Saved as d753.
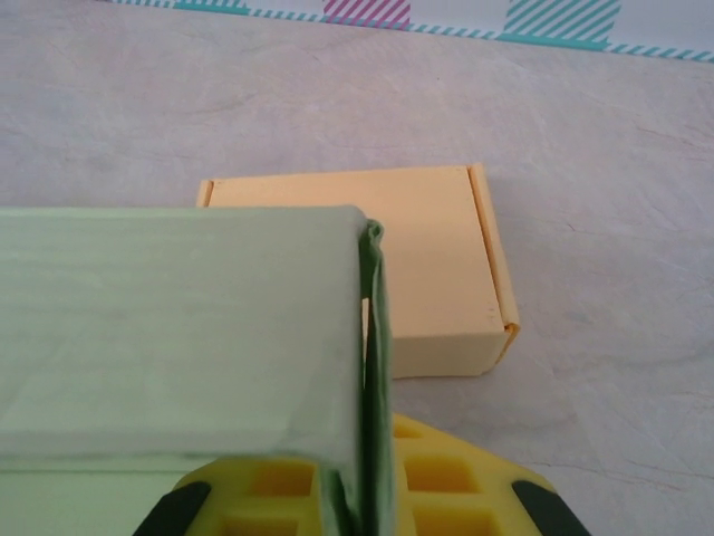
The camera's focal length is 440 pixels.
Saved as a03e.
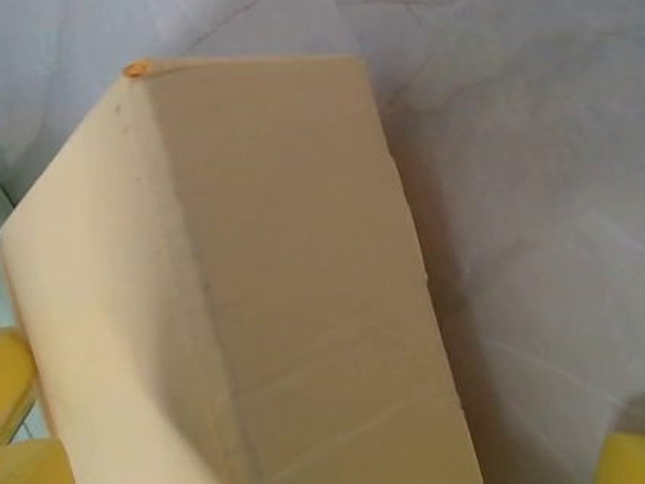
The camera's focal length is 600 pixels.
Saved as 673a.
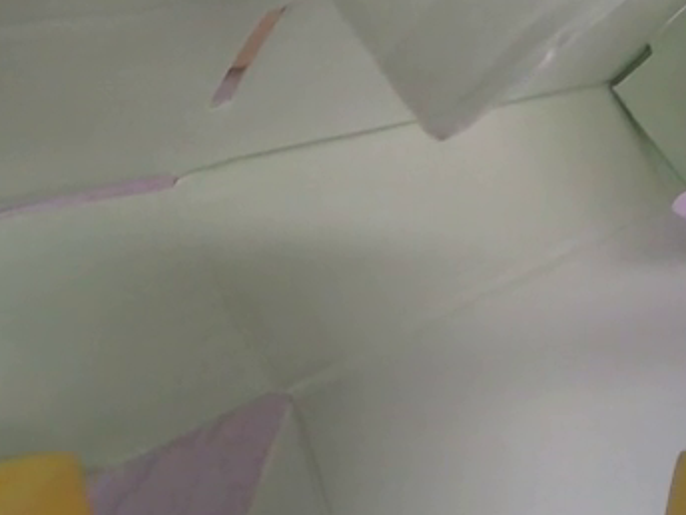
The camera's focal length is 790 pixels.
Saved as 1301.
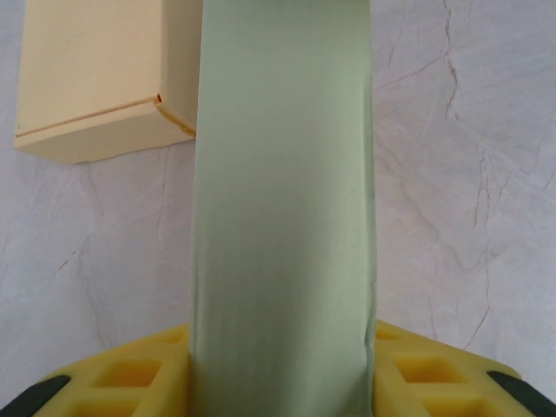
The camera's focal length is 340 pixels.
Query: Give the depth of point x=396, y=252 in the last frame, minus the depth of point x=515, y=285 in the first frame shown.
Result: -7.9 cm
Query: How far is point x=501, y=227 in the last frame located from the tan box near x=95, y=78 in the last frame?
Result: 21.2 cm
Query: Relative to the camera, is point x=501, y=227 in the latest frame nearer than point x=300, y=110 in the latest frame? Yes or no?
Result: no
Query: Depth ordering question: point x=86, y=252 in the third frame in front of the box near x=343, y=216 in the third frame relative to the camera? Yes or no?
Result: yes
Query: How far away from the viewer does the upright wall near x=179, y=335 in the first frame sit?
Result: 6.3 cm
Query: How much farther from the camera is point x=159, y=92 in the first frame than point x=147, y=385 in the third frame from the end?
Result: 26.3 cm
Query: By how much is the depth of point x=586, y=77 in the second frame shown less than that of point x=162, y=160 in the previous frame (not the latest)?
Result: 3.6 cm
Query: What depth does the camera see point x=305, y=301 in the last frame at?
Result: 6.6 cm
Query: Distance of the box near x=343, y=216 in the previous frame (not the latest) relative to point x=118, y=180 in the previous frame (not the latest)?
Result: 4.4 cm
